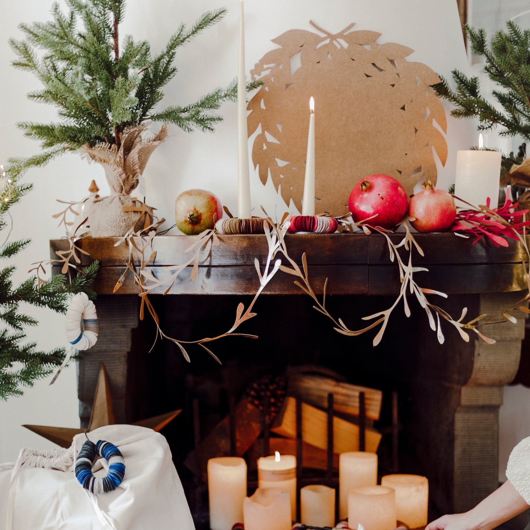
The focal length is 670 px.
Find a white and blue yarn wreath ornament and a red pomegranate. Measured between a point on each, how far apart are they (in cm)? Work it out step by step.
White and blue yarn wreath ornament: pixel (75, 328), depth ≈ 99.7 cm
Red pomegranate: pixel (378, 201), depth ≈ 99.0 cm
Offset in the image plane ≈ 49.0 cm
Depth offset = 99.7 − 99.0 = 0.7 cm
Straight-line distance = √(offset in the image plane² + depth offset²) = √(49.0² + 0.7²) = 49.0 cm
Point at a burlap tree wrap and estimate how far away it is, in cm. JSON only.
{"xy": [121, 182], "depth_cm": 108.2}
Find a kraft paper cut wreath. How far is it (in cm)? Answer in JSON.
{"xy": [346, 114], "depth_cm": 114.3}
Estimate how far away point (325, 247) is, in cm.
96.7
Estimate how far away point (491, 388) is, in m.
1.141
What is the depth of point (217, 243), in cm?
96.3
